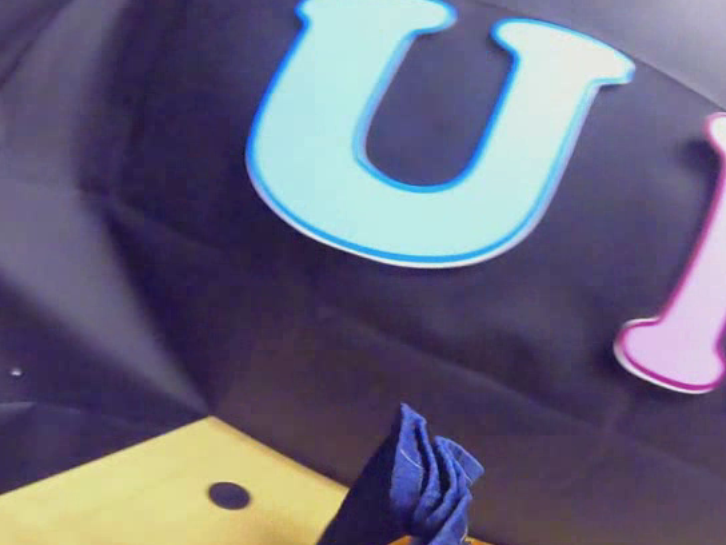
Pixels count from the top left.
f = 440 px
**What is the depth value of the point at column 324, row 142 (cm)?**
37.4

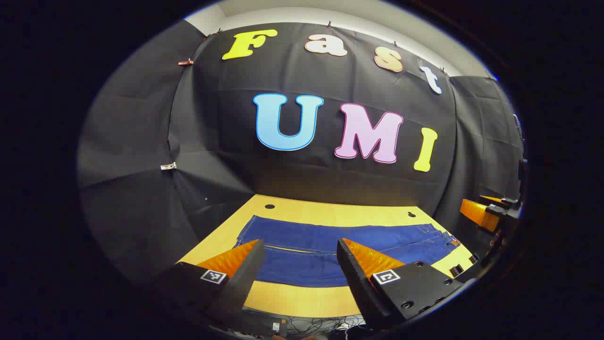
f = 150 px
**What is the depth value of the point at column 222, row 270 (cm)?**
6.9

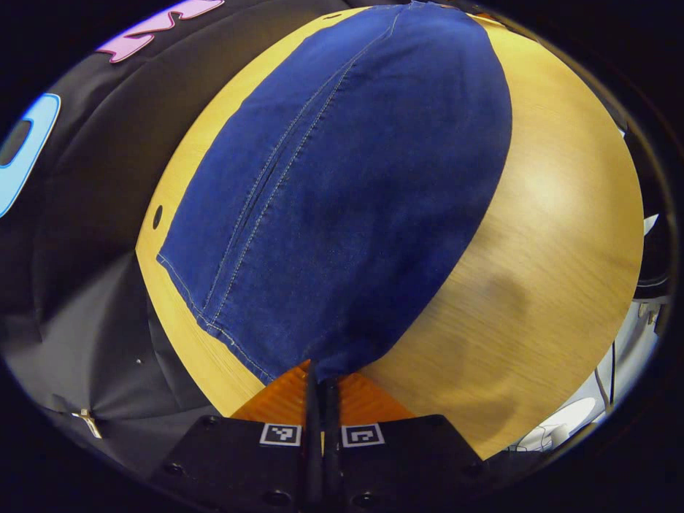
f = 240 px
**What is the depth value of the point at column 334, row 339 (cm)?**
14.4

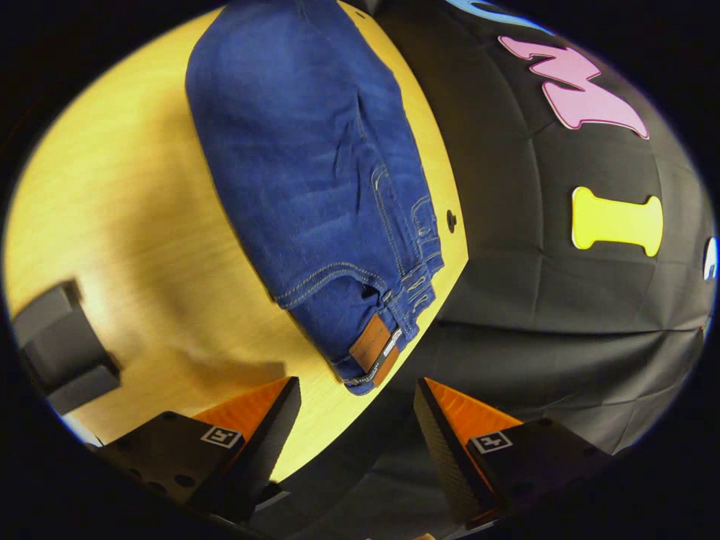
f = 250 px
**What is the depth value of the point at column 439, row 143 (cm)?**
48.6

